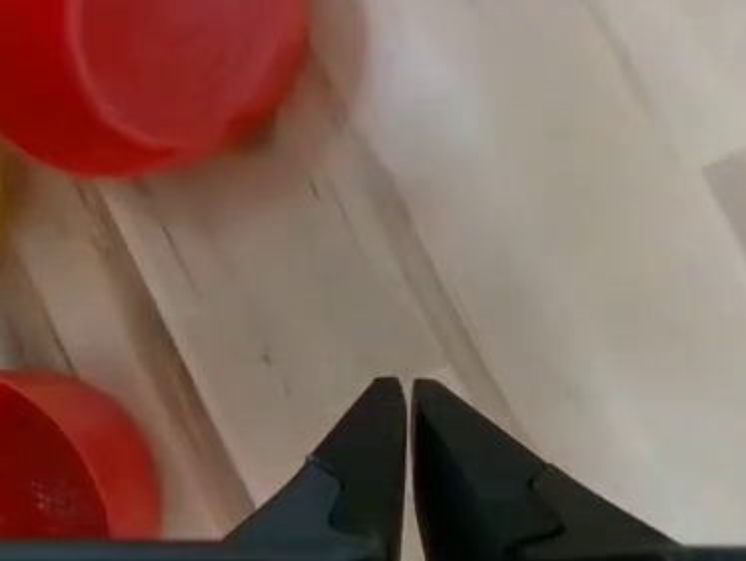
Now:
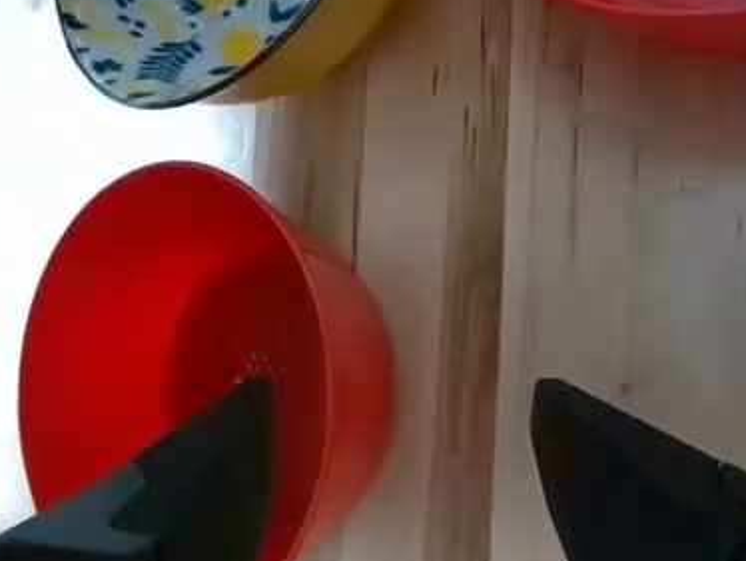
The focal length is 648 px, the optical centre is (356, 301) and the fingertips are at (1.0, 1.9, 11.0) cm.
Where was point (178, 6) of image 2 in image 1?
out of view
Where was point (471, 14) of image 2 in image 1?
[63, 175]
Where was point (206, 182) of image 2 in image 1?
out of view
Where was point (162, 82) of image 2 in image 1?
out of view
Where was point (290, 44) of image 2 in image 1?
out of view
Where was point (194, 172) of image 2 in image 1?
out of view
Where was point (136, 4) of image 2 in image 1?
out of view
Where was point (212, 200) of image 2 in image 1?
out of view
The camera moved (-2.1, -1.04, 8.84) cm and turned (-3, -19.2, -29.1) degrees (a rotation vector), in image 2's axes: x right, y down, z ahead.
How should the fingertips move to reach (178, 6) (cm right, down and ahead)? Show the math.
Same point in image 1: out of view, so can't triangulate
Depth by eye: about 21.0 cm
Right of the camera = (x - centre x) * depth / focal length = (178 - 356) * 21.0 / 648 = -5.8 cm
Down from the camera = (y - centre y) * depth / focal length = (6 - 301) * 21.0 / 648 = -9.6 cm
From the fingertips = (right, down, depth) - fingertips = (-5.8, -9.6, 21.0) - (1.0, 1.9, 11.0) = (-6.8, -11.5, 10.0) cm
If I closed now, would that point be between the fingertips? no
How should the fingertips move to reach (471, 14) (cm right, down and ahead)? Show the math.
Same point in image 1: (63, 175)
Lens distortion: small
Without the rotation = (63, 175) rotated by (3, 19.2, 29.1) degrees = (385, 82)
Parallax in x = 385 - 471 = -86 px
Pixels from centre = 385 - 356 = 29 px
Depth = (focal length * move right - pixels from centre * move ahead) / parallax = (648 * (-2.1) - 29 * 8.84) / (-86) = (-1360.8 - 256.36) / (-86) = -1617.16 / (-86) = 18.8 cm
Right of the camera = (x - centre x) * depth / focal length = (471 - 356) * 18.8 / 648 = 3.3 cm
Down from the camera = (y - centre y) * depth / focal length = (14 - 301) * 18.8 / 648 = -8.3 cm
From the fingertips = (right, down, depth) - fingertips = (3.3, -8.3, 18.8) - (1.0, 1.9, 11.0) = (2.3, -10.2, 7.8) cm
If I closed now, would that point be between the fingertips? no
